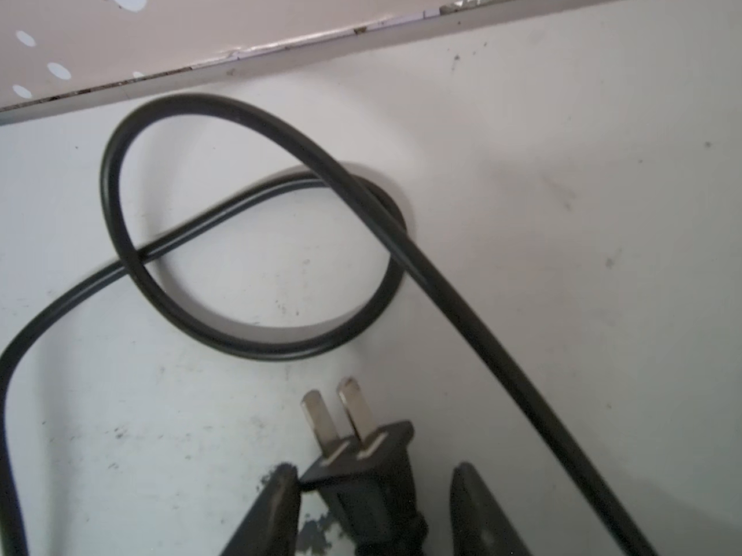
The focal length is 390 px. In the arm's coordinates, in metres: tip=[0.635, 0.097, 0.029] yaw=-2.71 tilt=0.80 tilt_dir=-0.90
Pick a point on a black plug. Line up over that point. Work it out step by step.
Black plug: at (363, 496)
Going straight down, the gripper lands at: (377, 484)
Error right in the picture ≈ 0.000 m
Error up in the picture ≈ 0.000 m
Picture right, in the arm's axes = (cos(yaw), sin(yaw)) = (cos(-2.71), sin(-2.71)) = (-0.908, -0.418)
Picture up, in the arm's axes = (-sin(yaw), cos(yaw)) = (0.418, -0.908)
Move = error right * picture right + error up * picture up = 0.000 * (-0.908, -0.418) + 0.000 * (0.418, -0.908) = (0.000, 0.000) m
Goal = tip + move = (0.635, 0.097) + (0.000, 0.000) = (0.635, 0.097) m
Distance to move = sqrt(0.000^2 + 0.000^2) = 0.000 m
Already lined up (within 0.02 m)? 0.000 < 0.02, so yes
